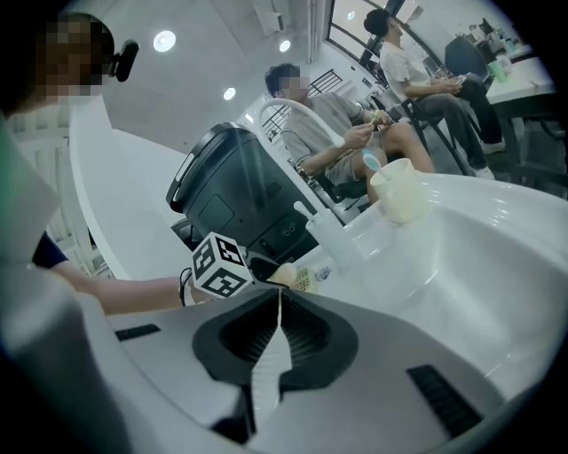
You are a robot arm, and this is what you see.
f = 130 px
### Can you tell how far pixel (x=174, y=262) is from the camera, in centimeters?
37.5

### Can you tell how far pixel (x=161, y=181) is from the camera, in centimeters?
167.7

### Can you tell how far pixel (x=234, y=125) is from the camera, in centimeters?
42.9

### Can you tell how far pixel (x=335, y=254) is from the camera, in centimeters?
23.7

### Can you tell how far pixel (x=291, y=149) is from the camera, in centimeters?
78.0

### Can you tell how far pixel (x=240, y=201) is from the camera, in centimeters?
49.6

